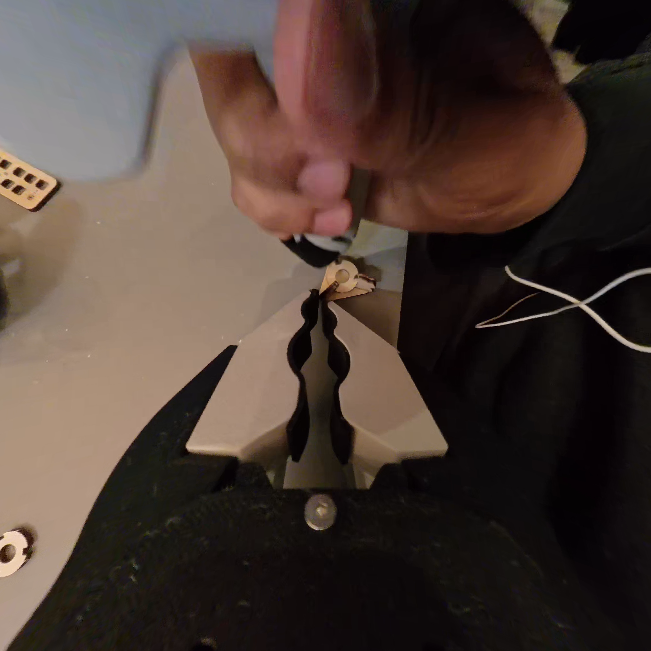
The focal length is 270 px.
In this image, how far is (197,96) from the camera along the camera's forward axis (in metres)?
0.191

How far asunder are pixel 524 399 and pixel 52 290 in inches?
11.05

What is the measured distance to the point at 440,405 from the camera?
0.076m

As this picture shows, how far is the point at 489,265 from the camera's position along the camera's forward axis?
16.5 centimetres

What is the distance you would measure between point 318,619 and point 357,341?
73mm

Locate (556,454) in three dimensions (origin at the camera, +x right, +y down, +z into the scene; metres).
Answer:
(0.118, 0.066, 0.139)

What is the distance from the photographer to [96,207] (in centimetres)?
16.9

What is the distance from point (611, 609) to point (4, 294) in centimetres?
31.4

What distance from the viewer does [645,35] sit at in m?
0.068

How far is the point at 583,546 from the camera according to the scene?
11.2 cm

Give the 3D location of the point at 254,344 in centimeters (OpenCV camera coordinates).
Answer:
(-2.5, 0.7, 9.8)

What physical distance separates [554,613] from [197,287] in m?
0.172

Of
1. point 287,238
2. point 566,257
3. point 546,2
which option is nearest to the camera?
point 287,238

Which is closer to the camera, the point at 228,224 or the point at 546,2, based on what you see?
the point at 228,224

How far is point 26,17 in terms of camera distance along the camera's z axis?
3.3cm

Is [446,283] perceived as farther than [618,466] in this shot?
Yes

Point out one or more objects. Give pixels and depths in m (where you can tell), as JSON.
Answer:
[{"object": "notched disc", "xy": [10, 556], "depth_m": 0.124}, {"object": "dark sleeve", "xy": [604, 180], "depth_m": 0.099}, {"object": "white cord", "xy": [577, 303]}, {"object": "slotted wooden strip", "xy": [24, 183], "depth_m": 0.168}, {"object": "grey table", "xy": [141, 281], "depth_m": 0.158}]

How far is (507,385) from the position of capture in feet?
0.565
